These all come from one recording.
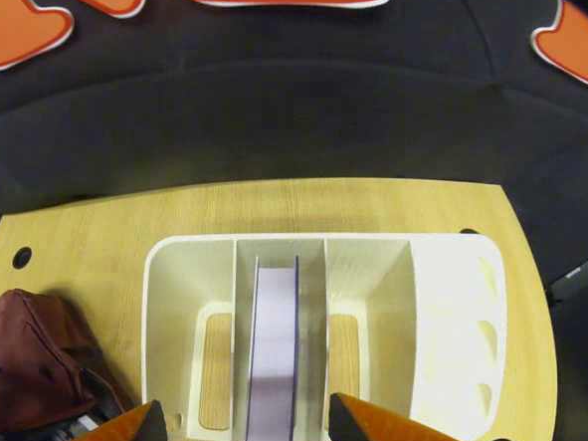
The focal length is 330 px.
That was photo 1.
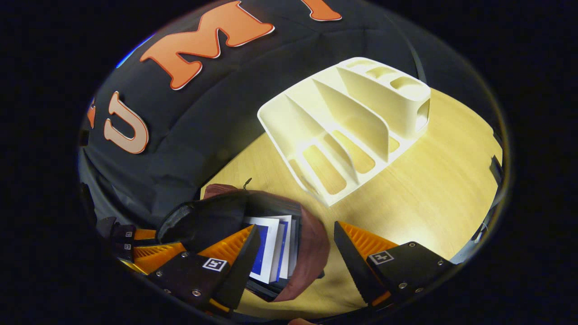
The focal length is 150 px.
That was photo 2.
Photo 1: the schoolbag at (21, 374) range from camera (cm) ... 27.0
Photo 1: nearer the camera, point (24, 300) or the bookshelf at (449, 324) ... bookshelf at (449, 324)
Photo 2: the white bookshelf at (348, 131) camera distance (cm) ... 36.8
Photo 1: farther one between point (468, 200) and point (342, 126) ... point (468, 200)
